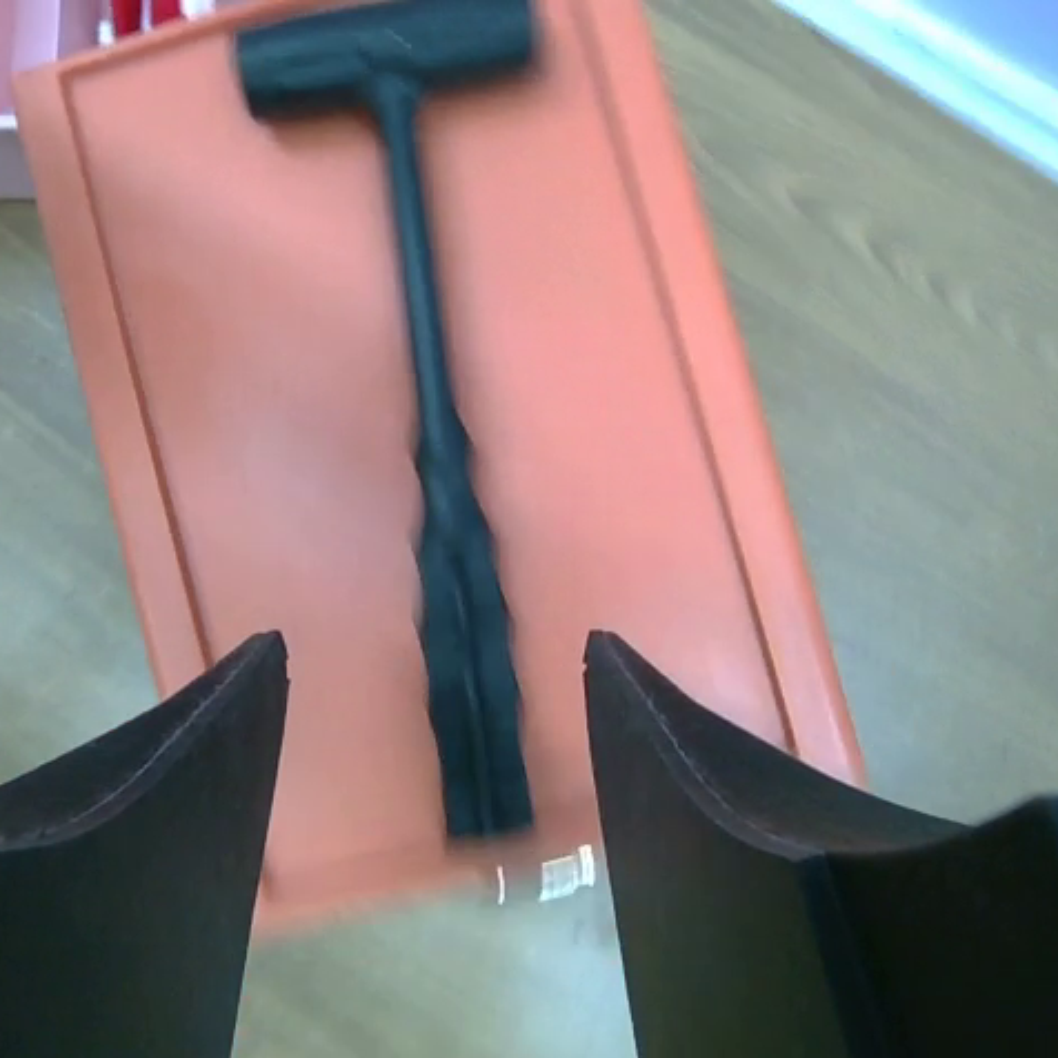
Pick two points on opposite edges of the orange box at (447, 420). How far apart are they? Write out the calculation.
Actual size ~ 15.7 cm
Opposite edges: (116, 511), (738, 341)
Size in the image = sqrt((738 - 116)**2 + (511 - 341)**2) = 645 px
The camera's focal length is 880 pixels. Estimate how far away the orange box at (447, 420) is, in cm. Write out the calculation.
Depth = focal length * actual size / size in the image = 880 * 15.7 / 645 = 21.4 cm
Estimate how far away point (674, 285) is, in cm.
21.1
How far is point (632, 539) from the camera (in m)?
0.21
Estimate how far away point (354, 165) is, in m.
0.22
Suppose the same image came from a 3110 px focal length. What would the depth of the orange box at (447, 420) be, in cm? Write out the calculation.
Depth = focal length * actual size / size in the image = 3110 * 15.7 / 645 = 75.7 cm
